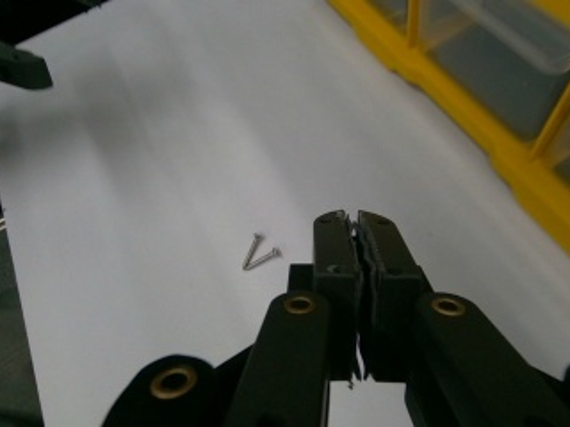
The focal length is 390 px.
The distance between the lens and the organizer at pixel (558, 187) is 20.8 centimeters.
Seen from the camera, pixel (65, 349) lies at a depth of 26.2 centimeters.
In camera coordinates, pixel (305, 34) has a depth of 35.4 centimeters.
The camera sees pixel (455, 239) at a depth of 23.5 centimeters.
